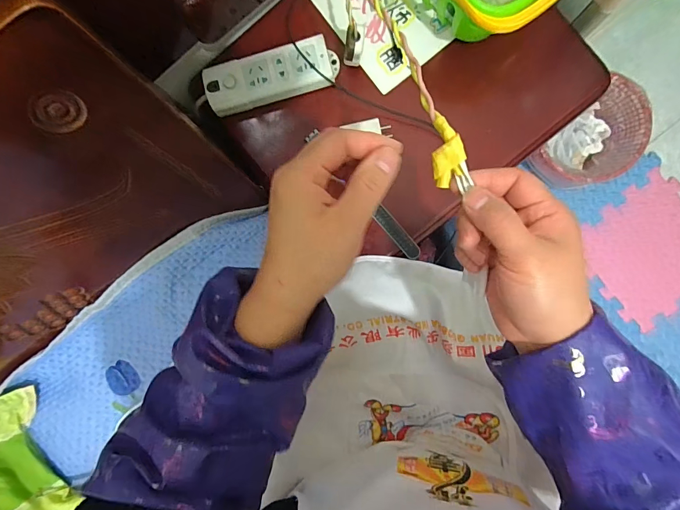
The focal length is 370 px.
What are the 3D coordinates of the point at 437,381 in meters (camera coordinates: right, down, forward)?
(0.128, 0.165, 0.476)

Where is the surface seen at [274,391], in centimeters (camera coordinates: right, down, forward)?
(-4.2, 8.8, 23.7)

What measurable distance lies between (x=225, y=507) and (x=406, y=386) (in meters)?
0.255

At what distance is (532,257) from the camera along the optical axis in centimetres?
21.4

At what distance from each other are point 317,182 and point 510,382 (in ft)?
0.643

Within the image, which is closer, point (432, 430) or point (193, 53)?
point (432, 430)

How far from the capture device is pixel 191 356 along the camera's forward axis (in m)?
0.216

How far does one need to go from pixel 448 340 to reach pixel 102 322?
0.462 meters

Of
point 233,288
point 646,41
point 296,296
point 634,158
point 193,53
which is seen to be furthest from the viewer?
point 646,41

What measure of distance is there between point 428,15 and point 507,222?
38.6cm

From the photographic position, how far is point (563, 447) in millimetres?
232

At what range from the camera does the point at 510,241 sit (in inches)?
8.54

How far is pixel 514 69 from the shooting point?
522mm

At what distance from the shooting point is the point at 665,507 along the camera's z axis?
20.5cm

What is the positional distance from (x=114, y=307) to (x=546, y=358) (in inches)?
19.61

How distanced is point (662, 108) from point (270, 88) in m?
0.918

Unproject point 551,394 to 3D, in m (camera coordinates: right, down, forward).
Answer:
(0.134, 0.088, 0.230)

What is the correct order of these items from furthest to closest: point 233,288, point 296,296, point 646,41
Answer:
point 646,41 → point 233,288 → point 296,296

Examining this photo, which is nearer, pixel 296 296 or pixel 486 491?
pixel 296 296

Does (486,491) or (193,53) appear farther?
(193,53)

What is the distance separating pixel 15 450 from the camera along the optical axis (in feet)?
1.650

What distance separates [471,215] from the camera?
228mm

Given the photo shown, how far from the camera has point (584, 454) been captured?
224 millimetres
